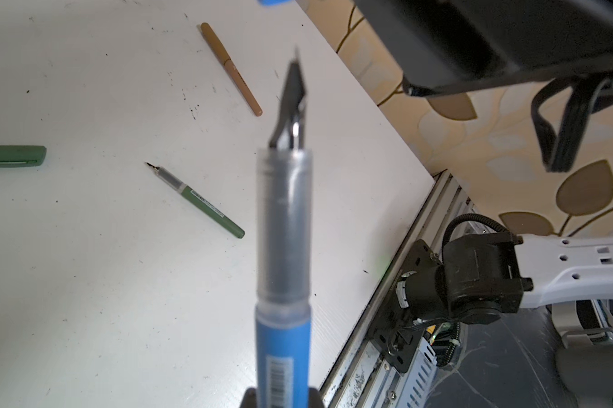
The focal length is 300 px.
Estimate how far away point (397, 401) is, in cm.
37.4
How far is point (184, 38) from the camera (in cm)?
40.2
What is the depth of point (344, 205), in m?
0.45
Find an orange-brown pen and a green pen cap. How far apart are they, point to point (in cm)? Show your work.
Orange-brown pen: pixel (230, 68), depth: about 41.4 cm
Green pen cap: pixel (1, 156), depth: about 25.4 cm
Gap across the image: about 22.3 cm
Depth gap = 41.4 - 25.4 = 16.0 cm
Straight-line distance = sqrt(gap across the image^2 + depth gap^2) = sqrt(22.3^2 + 16.0^2) = 27.4 cm
